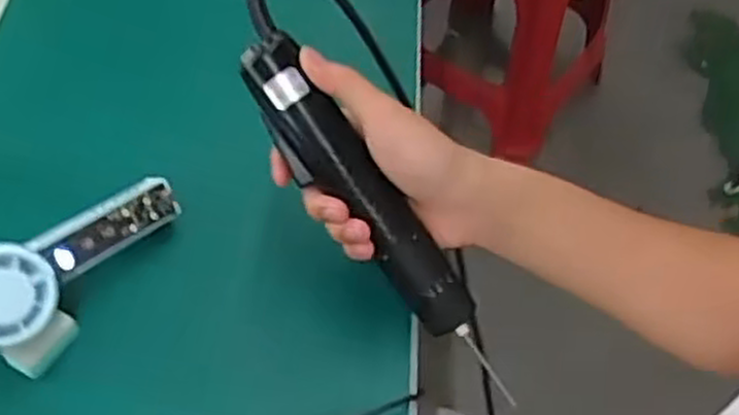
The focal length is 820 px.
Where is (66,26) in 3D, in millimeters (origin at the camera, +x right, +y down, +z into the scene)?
(-241, -144, 652)

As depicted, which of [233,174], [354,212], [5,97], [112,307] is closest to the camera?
[354,212]

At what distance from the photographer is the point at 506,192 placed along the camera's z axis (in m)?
0.457

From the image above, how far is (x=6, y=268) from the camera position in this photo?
18.16 inches

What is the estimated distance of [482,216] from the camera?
458 millimetres

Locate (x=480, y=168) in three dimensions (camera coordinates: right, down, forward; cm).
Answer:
(6.2, -2.2, 45.8)

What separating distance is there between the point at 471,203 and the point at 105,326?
251 millimetres

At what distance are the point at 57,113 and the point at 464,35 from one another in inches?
48.35

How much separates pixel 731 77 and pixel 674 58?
14.1 centimetres

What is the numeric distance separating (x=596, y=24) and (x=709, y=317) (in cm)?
126.4

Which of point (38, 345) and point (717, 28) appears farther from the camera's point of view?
point (717, 28)

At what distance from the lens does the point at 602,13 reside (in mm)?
1640

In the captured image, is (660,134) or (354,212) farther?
(660,134)

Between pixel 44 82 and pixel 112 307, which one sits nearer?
pixel 112 307

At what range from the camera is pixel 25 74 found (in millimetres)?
645

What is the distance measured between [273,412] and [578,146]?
4.049 feet

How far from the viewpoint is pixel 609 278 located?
488 mm

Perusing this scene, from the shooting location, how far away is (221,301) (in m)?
0.557

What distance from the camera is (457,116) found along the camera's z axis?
1578 millimetres

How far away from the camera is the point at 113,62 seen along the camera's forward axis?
682mm

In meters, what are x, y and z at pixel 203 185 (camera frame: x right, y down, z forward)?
(-0.144, -0.019, 0.710)

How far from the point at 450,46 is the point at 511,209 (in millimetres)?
1380

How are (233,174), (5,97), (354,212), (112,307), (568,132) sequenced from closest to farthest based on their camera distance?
(354,212)
(112,307)
(5,97)
(233,174)
(568,132)
